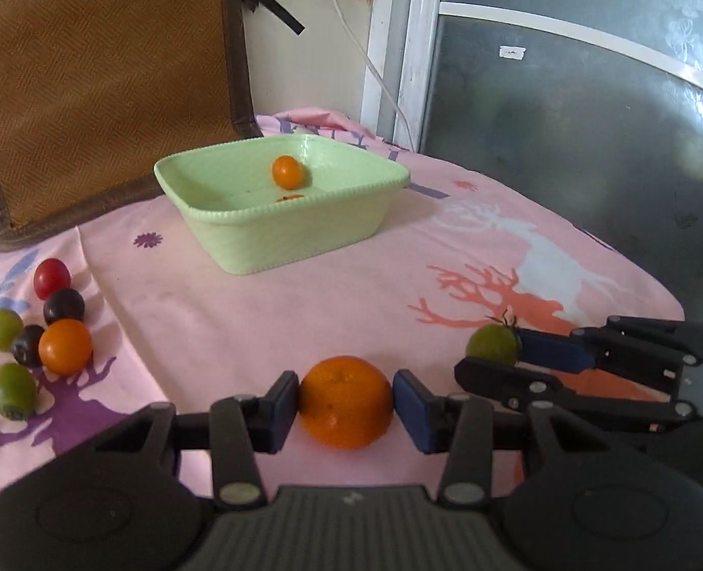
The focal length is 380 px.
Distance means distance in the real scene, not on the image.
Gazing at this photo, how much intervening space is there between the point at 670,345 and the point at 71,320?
301 millimetres

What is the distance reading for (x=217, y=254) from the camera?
0.234m

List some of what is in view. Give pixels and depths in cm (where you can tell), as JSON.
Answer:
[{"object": "brown woven mat", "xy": [97, 80], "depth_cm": 31.1}, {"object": "pale green square bowl", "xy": [292, 241], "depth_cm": 24.3}, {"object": "pink deer-print cloth", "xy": [292, 309], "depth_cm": 22.2}, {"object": "grey frosted panel", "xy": [597, 119], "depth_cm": 39.4}, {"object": "green tomato", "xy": [492, 344], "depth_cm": 16.5}, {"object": "white cable", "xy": [371, 65]}]

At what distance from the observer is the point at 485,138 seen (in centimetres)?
54.2

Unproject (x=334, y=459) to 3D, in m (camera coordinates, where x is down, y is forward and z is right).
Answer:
(0.073, 0.147, -0.007)

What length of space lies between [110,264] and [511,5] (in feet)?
1.908

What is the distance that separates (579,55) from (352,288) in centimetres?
44.9

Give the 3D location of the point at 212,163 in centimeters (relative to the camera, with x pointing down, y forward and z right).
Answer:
(-11.5, 32.8, -13.1)

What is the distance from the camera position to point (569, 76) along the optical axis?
39.5 cm

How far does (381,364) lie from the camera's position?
0.194 m

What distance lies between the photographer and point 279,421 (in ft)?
0.358

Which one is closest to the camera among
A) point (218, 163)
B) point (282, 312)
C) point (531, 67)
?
point (282, 312)

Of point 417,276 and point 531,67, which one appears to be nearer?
point 417,276

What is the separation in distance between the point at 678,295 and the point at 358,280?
0.470 meters

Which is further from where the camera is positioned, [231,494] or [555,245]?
[555,245]

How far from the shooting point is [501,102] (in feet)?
1.614

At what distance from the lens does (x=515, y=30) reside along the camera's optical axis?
415mm

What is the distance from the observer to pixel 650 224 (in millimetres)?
390
